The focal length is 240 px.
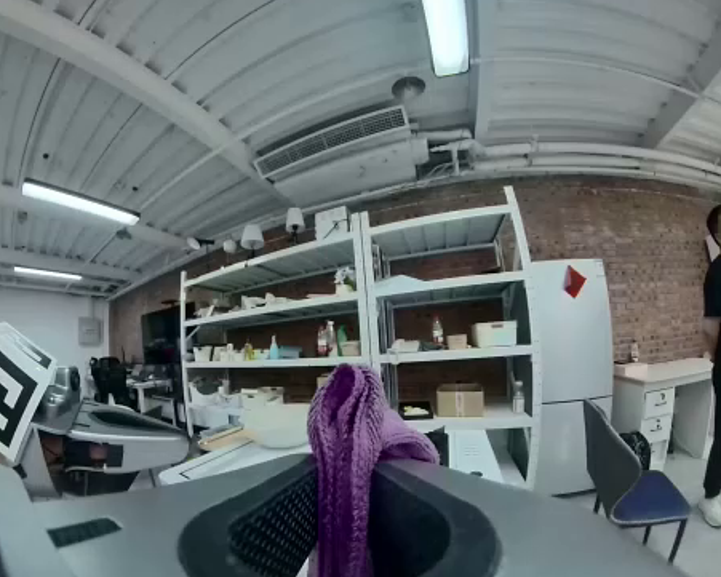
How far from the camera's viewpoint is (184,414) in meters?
2.32

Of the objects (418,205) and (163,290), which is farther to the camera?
(163,290)

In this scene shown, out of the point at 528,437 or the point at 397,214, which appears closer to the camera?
the point at 528,437

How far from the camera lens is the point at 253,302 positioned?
1956mm

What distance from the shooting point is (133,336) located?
3494 mm

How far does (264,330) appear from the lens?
2.50 m

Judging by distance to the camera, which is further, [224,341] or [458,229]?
[224,341]

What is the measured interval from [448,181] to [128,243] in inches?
178.74

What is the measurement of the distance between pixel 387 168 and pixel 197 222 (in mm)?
2647

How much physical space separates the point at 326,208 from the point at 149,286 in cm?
372.1

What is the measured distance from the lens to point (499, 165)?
1873 millimetres

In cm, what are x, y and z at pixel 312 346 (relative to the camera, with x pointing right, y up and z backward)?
(-47.1, -55.9, -229.6)

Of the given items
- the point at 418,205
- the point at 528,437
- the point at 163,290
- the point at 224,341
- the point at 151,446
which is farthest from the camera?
the point at 163,290

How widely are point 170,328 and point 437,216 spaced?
3.11 meters

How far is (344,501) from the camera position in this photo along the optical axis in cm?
7.0

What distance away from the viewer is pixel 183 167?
1972mm

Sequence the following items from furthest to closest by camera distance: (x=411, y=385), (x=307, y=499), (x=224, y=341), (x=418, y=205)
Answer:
(x=224, y=341) → (x=418, y=205) → (x=411, y=385) → (x=307, y=499)

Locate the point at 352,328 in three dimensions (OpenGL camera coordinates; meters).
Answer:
(-0.072, -0.369, -2.227)

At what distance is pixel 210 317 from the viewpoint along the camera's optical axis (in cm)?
201.5

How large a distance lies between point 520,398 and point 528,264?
79.6cm

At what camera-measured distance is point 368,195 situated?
7.593 ft

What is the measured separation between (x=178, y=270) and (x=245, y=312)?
2.47 meters

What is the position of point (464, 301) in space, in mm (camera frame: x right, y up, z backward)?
(874, -89, -1981)
